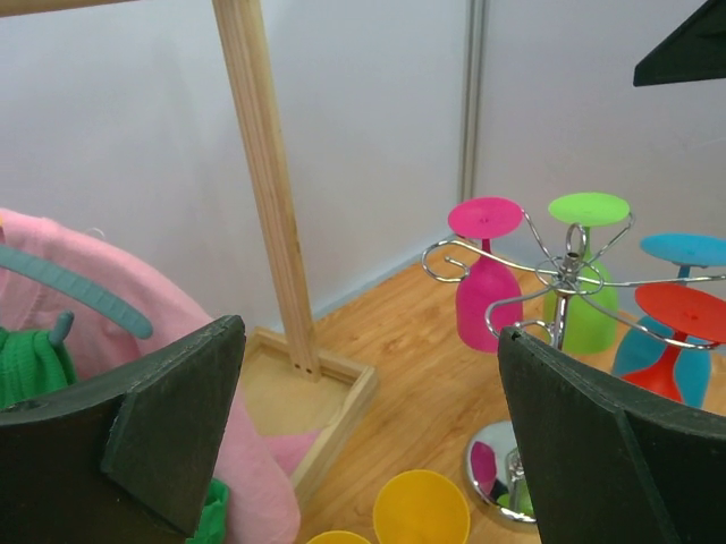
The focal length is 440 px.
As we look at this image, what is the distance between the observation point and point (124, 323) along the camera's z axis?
19.8cm

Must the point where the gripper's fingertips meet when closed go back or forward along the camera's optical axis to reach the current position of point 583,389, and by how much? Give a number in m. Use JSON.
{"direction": "back", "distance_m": 0.059}

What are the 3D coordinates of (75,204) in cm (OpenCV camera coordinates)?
(-36.3, -8.8, 53.9)

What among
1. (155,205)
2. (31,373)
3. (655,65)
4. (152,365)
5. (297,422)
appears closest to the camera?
(152,365)

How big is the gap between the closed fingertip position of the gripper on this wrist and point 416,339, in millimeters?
654

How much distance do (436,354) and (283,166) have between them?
41.9 centimetres

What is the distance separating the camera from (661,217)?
746mm

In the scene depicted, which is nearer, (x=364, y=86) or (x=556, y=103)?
(x=364, y=86)

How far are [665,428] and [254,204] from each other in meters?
0.69

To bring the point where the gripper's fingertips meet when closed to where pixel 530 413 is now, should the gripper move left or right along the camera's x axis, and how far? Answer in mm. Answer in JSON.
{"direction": "right", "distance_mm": 44}

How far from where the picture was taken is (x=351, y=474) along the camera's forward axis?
59.1 centimetres

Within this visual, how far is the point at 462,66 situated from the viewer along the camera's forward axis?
88.9 cm

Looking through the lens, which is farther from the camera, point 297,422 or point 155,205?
point 297,422

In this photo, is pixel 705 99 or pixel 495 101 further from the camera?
pixel 495 101

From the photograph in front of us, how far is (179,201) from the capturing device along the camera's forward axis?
62.5cm

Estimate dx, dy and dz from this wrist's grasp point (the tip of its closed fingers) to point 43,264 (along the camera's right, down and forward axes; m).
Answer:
(-0.137, -0.023, 0.035)

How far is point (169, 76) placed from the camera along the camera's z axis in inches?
21.71

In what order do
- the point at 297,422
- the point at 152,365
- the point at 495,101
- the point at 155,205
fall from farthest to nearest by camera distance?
the point at 495,101, the point at 297,422, the point at 155,205, the point at 152,365

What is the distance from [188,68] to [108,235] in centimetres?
24.1

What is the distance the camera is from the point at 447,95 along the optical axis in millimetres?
896

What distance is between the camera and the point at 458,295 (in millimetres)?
519

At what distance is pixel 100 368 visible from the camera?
277mm

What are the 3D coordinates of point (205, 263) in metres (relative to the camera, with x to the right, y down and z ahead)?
(-0.256, -0.020, 0.691)

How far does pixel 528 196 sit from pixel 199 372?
3.038 ft

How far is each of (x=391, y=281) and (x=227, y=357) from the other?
31.71 inches

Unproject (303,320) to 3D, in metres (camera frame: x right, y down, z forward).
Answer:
(-0.096, 0.064, 0.642)

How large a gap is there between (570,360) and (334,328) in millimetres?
736
